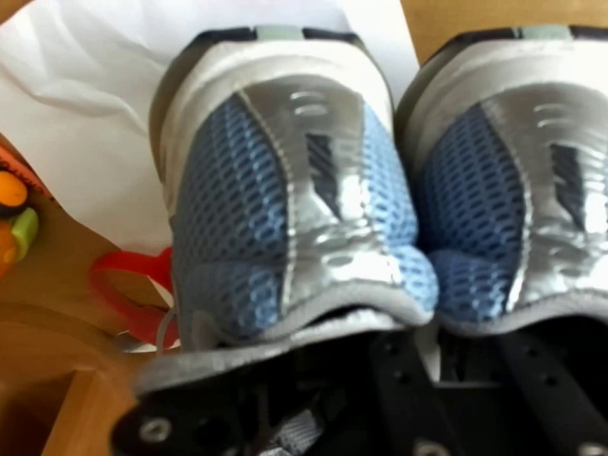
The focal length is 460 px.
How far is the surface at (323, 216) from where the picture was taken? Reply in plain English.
The range from the camera to the surface at (323, 216) is 9.7 centimetres.
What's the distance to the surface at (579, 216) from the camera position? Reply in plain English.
Looking through the camera, the surface at (579, 216) is about 10.1 centimetres away.
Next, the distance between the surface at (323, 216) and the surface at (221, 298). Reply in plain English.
The surface at (323, 216) and the surface at (221, 298) are 2.7 centimetres apart.
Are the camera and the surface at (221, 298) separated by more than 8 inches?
no
